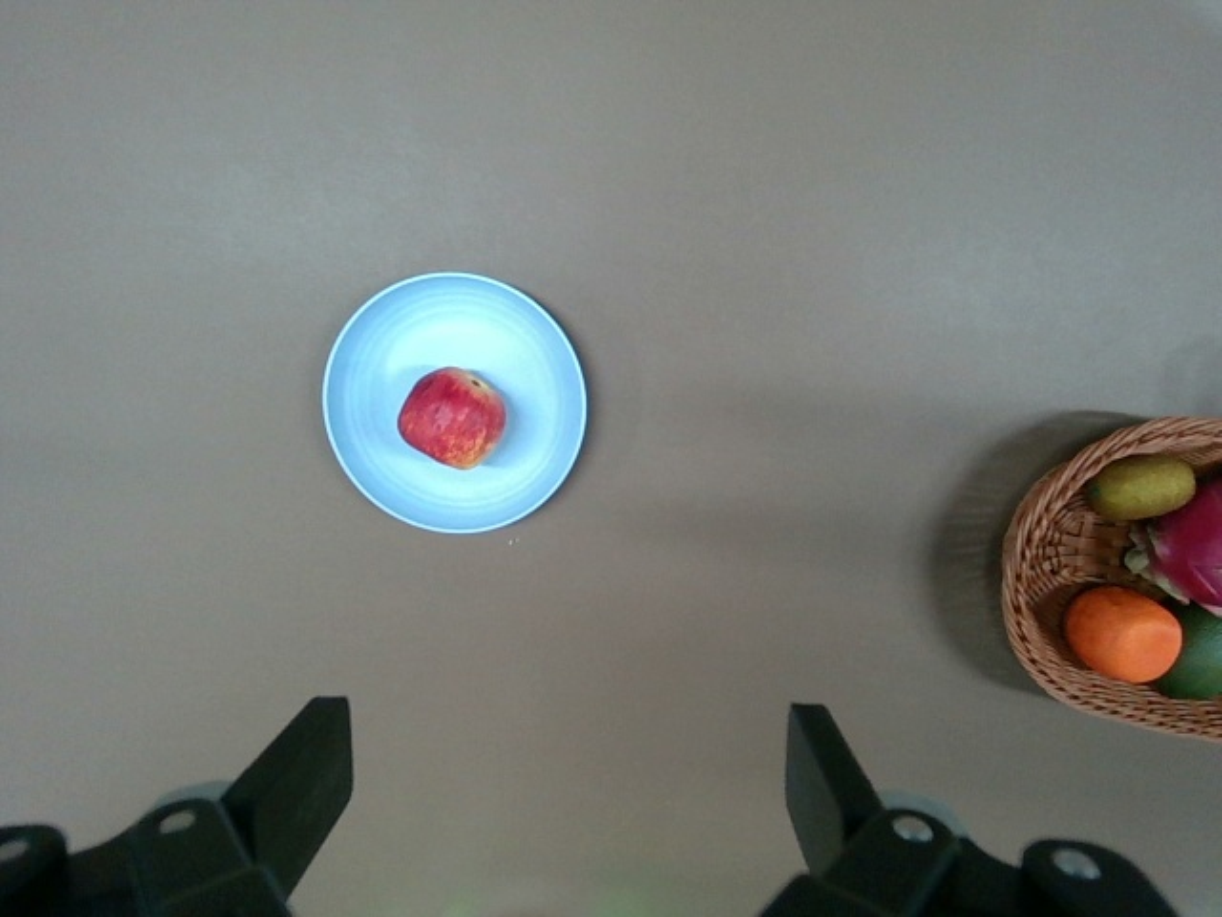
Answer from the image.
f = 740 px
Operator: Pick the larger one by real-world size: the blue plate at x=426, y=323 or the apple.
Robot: The blue plate.
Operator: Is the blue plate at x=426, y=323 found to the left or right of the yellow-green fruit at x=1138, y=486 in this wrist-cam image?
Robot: Left.
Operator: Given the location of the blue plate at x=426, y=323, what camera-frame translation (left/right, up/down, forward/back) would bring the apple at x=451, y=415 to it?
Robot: Left by 31 millimeters; up by 73 millimeters; forward by 51 millimeters.
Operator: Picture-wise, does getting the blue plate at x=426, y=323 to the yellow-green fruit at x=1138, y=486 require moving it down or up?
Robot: Down.
